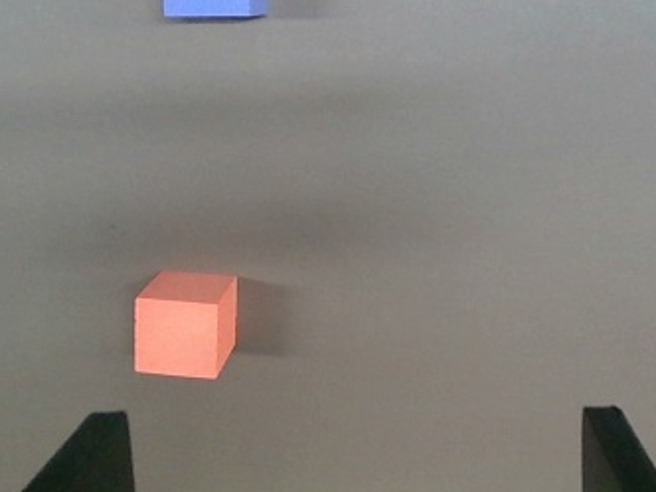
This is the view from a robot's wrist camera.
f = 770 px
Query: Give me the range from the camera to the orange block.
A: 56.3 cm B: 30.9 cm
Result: A
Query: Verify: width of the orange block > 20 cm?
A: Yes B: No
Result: B
